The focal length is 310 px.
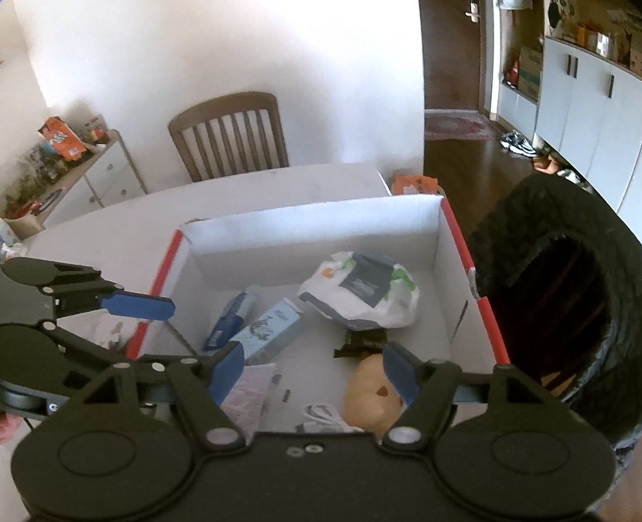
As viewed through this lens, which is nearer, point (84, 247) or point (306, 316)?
point (306, 316)

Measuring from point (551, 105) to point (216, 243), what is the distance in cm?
233.3

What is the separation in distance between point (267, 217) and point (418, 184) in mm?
1101

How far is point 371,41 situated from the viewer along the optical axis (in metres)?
0.953

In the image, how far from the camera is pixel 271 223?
312 mm

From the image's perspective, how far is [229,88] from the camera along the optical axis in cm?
103.6

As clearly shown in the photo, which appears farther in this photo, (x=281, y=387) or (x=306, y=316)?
(x=306, y=316)

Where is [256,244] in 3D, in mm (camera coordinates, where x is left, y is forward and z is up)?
(69, 329, 18)

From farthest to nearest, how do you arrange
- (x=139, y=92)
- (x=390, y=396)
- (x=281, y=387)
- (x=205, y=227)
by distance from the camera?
1. (x=139, y=92)
2. (x=205, y=227)
3. (x=281, y=387)
4. (x=390, y=396)

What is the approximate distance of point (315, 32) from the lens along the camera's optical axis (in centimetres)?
91.1

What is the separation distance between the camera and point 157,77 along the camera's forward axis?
93.2 centimetres

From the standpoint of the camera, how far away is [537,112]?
5.506 ft

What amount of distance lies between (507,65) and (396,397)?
113.30 inches

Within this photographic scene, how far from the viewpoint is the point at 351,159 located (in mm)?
1355

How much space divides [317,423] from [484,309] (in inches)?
6.63

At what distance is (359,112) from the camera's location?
118.3 centimetres

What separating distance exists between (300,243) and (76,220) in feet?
2.271

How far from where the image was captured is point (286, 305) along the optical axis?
0.311 meters

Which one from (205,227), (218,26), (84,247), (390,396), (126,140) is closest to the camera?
(390,396)

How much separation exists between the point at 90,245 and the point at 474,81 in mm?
3055

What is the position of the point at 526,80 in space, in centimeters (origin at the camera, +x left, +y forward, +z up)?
(-156.9, 168.4, 141.3)

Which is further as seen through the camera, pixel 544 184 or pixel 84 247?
pixel 84 247

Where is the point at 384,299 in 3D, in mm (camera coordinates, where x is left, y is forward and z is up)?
(-57, 273, -34)
